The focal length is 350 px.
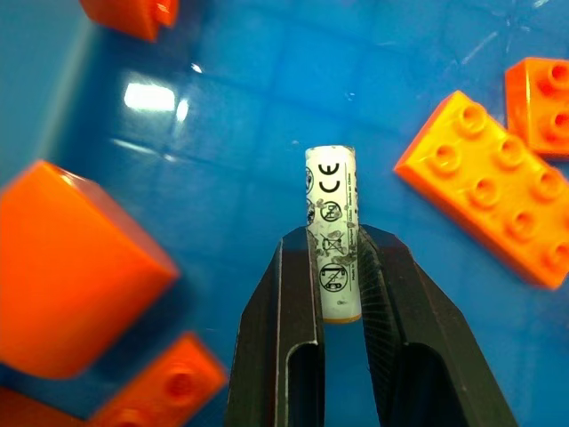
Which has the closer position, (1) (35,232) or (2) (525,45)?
(1) (35,232)

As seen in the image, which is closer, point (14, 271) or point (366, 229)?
point (14, 271)

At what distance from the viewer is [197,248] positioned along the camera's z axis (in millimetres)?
101

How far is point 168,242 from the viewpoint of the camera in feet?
0.329

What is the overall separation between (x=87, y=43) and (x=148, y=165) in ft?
0.127

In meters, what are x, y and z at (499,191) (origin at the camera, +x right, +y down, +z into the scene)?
(0.067, -0.007, 0.106)

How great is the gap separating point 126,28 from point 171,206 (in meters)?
0.053

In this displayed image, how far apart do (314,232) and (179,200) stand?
0.040 m

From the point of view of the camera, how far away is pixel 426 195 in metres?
0.112

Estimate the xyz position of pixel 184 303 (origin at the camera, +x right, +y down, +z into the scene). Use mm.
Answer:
(-27, 26, 99)

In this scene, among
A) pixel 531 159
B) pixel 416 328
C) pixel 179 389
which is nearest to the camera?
pixel 416 328

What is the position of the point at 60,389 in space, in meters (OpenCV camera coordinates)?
(-0.057, 0.046, 0.090)

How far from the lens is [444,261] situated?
11.2 cm

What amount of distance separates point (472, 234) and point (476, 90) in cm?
5.3

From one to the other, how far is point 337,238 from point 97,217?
0.059 meters

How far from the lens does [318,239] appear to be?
9.7 cm

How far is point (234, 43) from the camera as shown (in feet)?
0.367

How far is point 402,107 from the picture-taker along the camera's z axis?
11.9 centimetres

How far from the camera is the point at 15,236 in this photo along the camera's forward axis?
68 millimetres

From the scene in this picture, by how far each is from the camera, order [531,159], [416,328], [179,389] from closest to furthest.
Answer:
[416,328]
[179,389]
[531,159]

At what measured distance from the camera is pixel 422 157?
10.7 centimetres

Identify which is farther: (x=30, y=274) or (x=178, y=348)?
(x=178, y=348)

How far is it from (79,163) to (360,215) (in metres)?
0.084
